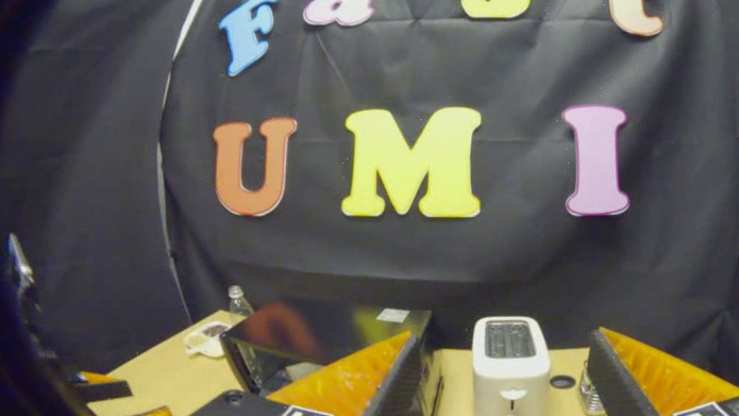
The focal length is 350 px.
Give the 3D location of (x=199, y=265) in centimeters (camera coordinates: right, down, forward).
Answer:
(-63.3, 22.1, 111.5)

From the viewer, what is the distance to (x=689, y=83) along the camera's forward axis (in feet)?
1.785

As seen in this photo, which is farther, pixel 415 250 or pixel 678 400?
pixel 415 250

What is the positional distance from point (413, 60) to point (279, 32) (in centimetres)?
49.0

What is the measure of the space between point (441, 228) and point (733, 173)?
0.816m

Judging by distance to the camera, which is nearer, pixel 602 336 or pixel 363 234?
pixel 602 336

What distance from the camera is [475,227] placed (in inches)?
30.74

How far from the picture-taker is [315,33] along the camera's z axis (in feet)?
3.001

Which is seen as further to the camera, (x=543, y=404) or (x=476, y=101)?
(x=476, y=101)

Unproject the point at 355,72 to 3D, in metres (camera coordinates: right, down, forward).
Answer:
(-0.060, -0.407, 0.873)

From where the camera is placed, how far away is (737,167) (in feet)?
1.628

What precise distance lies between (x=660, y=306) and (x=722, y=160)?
492 mm

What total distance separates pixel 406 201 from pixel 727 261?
90.6 cm

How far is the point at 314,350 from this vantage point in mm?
472

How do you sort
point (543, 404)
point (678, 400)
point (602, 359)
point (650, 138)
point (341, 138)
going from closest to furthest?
point (678, 400) < point (602, 359) < point (543, 404) < point (650, 138) < point (341, 138)

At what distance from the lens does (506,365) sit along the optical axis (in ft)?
1.373

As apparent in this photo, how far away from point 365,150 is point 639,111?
0.700 meters

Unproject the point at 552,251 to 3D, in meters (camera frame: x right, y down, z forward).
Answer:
(0.421, 0.120, 0.714)

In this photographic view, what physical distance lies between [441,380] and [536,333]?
0.765 ft

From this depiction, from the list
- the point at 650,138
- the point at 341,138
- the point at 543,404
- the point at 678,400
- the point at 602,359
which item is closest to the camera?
the point at 678,400

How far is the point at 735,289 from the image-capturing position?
0.497 m

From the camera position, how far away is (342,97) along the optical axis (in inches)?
34.98

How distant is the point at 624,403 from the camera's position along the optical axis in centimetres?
7.2
